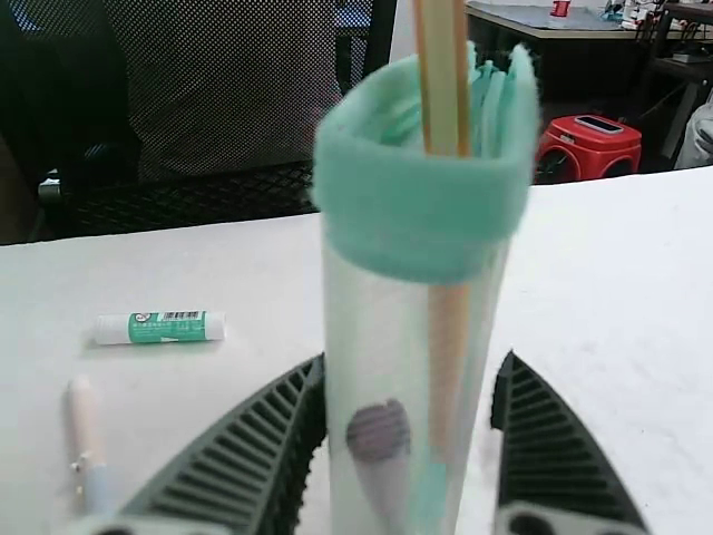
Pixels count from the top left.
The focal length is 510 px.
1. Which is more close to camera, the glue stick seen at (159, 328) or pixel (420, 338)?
Pixel (420, 338)
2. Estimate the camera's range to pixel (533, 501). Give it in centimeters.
Roughly 8.4 centimeters
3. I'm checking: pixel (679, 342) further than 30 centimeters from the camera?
Yes
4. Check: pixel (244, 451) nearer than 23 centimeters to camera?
Yes
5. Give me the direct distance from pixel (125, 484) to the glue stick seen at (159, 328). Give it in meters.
Roughly 0.103 meters
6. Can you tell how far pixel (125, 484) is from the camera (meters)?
Roughly 0.256 meters
